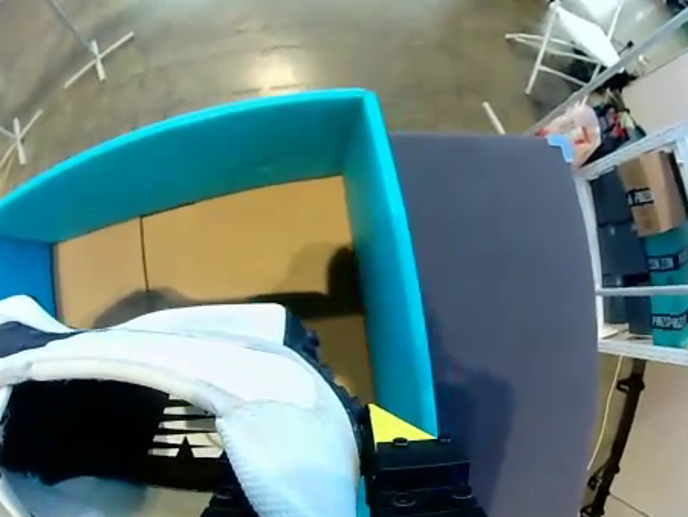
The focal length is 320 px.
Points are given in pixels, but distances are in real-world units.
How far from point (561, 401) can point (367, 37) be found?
1.56 meters

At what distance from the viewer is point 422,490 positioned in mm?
69

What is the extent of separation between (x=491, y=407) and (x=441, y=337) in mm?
109

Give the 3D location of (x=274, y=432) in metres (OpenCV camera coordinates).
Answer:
(-0.016, 0.040, 0.065)

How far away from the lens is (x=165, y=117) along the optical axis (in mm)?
1124

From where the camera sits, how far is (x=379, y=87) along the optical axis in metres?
1.23

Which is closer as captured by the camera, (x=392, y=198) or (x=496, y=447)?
(x=392, y=198)

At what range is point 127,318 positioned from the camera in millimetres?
272

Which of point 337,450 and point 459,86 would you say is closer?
point 337,450

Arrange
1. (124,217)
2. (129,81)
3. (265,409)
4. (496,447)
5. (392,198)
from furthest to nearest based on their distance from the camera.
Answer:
(129,81) > (496,447) > (124,217) > (392,198) > (265,409)

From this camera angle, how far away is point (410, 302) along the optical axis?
167 mm

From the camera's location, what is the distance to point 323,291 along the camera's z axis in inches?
11.66

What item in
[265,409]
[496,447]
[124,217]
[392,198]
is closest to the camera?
[265,409]

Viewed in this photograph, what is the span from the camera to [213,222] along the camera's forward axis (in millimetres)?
293

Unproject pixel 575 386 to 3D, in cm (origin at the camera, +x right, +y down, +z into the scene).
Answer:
(30.8, 16.0, 32.0)

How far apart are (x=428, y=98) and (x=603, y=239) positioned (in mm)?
969

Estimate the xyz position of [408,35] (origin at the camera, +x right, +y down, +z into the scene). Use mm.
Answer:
(313, -1107, 1291)

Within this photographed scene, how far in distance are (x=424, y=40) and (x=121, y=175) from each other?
5.262 feet

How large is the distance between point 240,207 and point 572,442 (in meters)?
0.52

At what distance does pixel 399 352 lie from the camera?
19.4 cm

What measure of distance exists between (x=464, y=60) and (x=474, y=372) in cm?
156.5

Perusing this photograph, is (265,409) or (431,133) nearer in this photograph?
(265,409)

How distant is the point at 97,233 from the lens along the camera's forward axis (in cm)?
27.7
